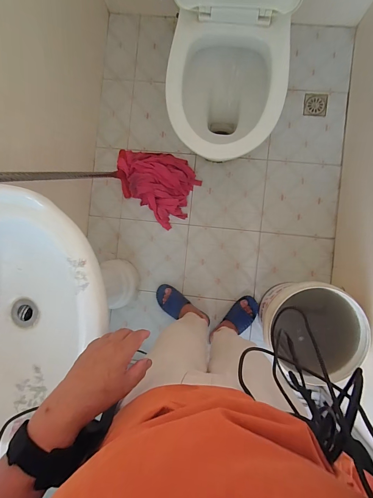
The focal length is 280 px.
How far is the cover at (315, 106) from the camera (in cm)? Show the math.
Endpoints: (303, 105), (327, 105)
Physical size ≈ 10.1 cm
Size in the image = 327 - 303 = 24 px
Depth = focal length · physical size / size in the image = 280 · 10.1 / 24 = 117.8 cm
